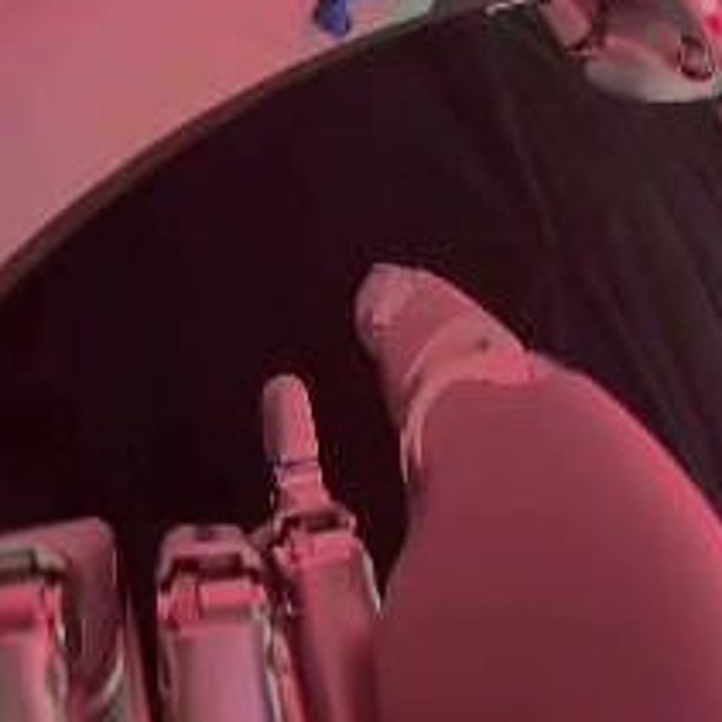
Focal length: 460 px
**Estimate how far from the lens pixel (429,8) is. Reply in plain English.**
From where the picture was taken, pixel (429,8) is about 0.42 m away.

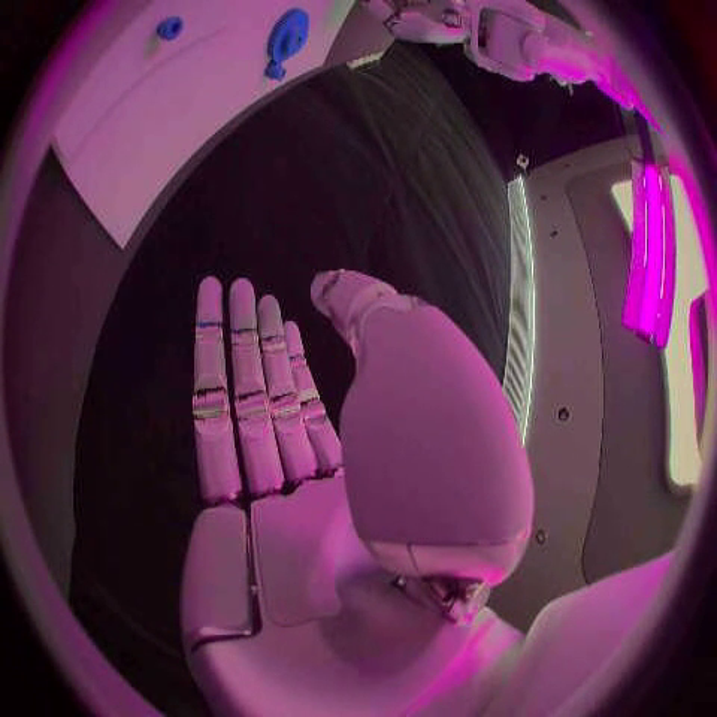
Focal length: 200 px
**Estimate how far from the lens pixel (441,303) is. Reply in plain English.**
From where the picture was taken, pixel (441,303) is about 0.97 m away.

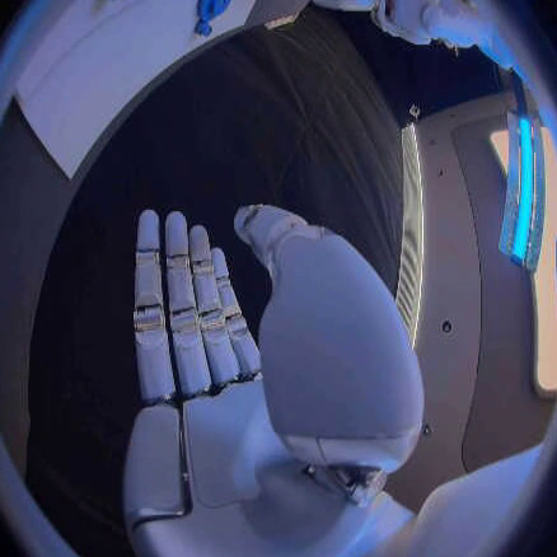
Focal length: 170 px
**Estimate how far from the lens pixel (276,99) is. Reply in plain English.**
From where the picture was taken, pixel (276,99) is about 0.68 m away.

